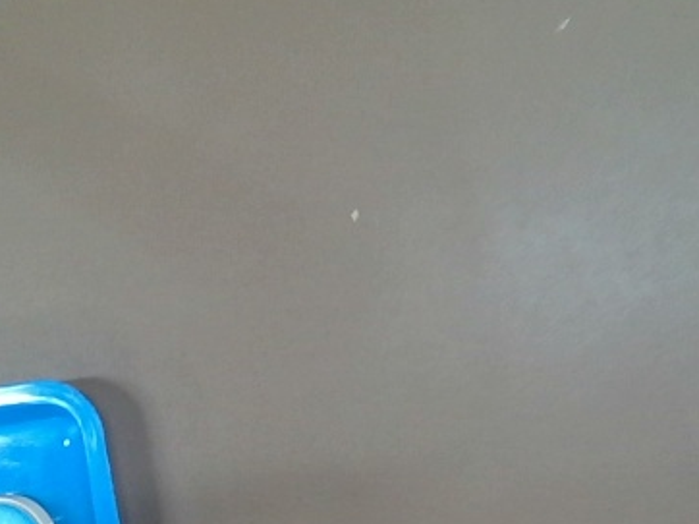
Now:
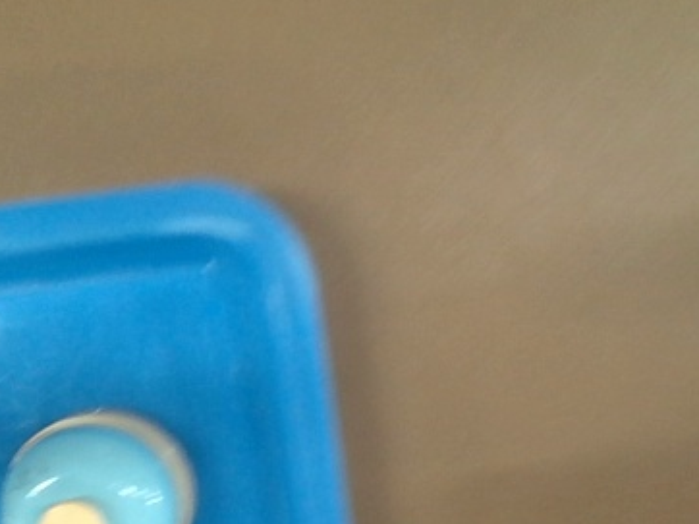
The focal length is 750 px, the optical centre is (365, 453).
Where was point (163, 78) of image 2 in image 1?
[42, 322]
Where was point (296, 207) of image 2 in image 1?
[111, 386]
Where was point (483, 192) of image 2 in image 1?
[211, 375]
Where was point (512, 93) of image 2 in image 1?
[223, 323]
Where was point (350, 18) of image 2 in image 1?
[136, 289]
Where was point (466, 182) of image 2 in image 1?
[201, 370]
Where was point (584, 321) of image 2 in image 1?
[273, 445]
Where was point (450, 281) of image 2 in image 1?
[196, 423]
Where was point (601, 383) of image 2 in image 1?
[286, 480]
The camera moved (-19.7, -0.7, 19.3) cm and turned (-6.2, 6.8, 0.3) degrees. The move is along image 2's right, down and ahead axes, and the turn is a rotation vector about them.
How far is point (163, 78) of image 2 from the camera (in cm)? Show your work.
Match in image 1: (42, 322)
Lens distortion: small
Corrected for the turn = (42, 322) rotated by (6.2, -6.8, -0.3) degrees = (-81, 227)
Shift in x = -81 - 163 = -244 px
Pixels from centre = -81 - 365 = -446 px
Depth = (focal length * move right - pixels from centre * move ahead) / shift = (750 * (-19.7) - (-446) * 19.3) / (-244) = (-14775 - (-8607.8)) / (-244) = -6167.2 / (-244) = 25.3 cm
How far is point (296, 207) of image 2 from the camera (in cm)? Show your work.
Match in image 1: (111, 386)
Lens distortion: small
Corrected for the turn = (111, 386) rotated by (6.2, -6.8, -0.3) degrees = (1, 299)
Shift in x = 1 - 296 = -295 px
Pixels from centre = 1 - 365 = -364 px
Depth = (focal length * move right - pixels from centre * move ahead) / shift = (750 * (-19.7) - (-364) * 19.3) / (-295) = (-14775 - (-7025.2)) / (-295) = -7749.8 / (-295) = 26.3 cm
